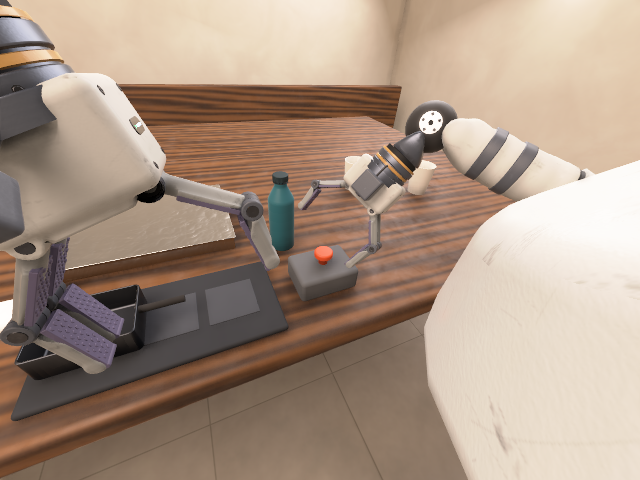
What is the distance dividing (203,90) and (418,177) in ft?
5.262

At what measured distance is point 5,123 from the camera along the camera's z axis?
0.100 metres

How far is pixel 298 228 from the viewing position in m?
0.700

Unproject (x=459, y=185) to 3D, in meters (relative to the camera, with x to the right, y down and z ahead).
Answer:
(0.513, -0.200, 0.979)

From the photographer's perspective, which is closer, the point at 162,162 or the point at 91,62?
the point at 162,162

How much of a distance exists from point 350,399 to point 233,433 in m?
0.453

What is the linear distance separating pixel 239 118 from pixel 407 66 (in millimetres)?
1662

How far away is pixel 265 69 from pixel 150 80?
866 millimetres

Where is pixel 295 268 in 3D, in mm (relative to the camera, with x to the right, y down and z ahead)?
(-47, 55, 510)

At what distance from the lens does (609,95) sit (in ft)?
4.379

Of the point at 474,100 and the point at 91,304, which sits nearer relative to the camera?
the point at 91,304

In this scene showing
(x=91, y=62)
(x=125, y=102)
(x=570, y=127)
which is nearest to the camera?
(x=125, y=102)

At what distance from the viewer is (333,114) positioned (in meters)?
2.203

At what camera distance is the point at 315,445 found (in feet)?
3.108

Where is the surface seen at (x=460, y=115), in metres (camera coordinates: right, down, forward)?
(1.100, -0.975, 2.088)

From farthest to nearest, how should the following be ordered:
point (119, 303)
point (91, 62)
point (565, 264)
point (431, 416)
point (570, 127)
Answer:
1. point (91, 62)
2. point (570, 127)
3. point (431, 416)
4. point (119, 303)
5. point (565, 264)

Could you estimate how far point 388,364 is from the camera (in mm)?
1201

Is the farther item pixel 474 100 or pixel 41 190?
pixel 474 100

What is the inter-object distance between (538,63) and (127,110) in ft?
7.280

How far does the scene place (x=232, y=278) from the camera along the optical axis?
53.0 cm

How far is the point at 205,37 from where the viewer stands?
194.2cm

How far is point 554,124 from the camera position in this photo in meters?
1.560

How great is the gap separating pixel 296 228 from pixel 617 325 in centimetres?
68.5
